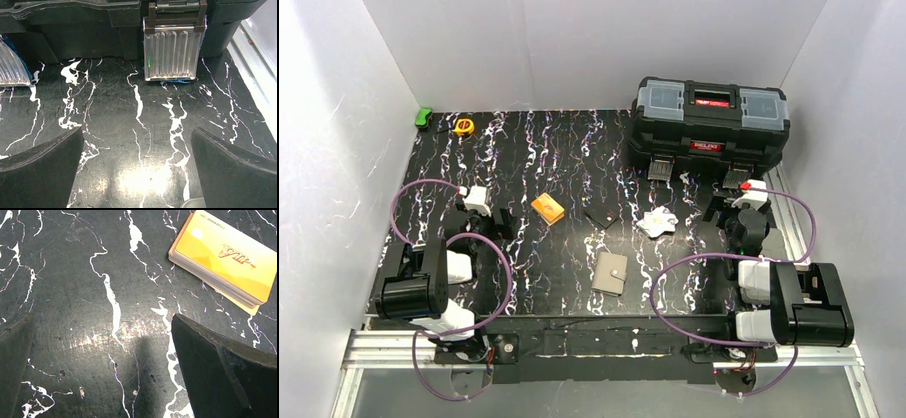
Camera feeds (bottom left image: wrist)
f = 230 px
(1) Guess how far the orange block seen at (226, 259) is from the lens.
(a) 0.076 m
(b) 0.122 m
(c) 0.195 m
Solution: (c)
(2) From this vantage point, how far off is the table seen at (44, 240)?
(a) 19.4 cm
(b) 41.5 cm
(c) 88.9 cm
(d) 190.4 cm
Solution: (a)
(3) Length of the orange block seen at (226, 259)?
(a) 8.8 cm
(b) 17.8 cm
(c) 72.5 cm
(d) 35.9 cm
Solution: (a)
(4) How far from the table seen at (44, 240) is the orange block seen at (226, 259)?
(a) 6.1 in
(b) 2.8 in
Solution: (a)
